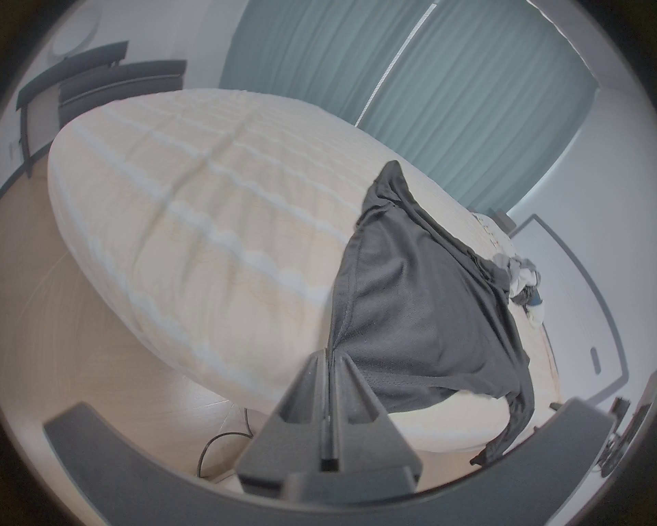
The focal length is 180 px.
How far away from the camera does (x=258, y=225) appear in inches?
5.70

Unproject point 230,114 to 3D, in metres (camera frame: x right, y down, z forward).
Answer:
(-0.202, -0.306, 0.271)

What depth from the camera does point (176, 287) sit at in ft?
0.30

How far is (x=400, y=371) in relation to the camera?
12.6 cm

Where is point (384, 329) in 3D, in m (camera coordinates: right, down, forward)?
(0.046, 0.054, 0.135)

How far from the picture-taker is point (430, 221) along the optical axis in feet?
1.07

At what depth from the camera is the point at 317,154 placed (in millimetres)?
309

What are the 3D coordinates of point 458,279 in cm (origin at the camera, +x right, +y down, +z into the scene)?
(21.2, 2.8, 25.0)

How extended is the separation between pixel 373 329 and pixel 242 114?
18.63 inches

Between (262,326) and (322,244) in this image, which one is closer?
(262,326)

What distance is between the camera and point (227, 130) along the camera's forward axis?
0.22 m

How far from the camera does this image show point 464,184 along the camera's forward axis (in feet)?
4.33

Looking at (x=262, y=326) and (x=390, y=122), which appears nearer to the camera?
(x=262, y=326)

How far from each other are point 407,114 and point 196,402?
2.01 meters

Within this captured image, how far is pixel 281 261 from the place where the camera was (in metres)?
0.14

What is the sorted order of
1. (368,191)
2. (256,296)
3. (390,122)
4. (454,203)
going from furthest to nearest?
(390,122)
(454,203)
(368,191)
(256,296)

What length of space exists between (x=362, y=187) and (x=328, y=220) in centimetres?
15.1

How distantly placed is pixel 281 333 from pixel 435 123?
1.80 meters

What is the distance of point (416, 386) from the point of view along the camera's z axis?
0.12 m

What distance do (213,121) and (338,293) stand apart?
13.98 inches

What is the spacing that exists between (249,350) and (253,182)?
0.545 feet

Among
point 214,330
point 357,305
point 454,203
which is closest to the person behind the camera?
point 214,330
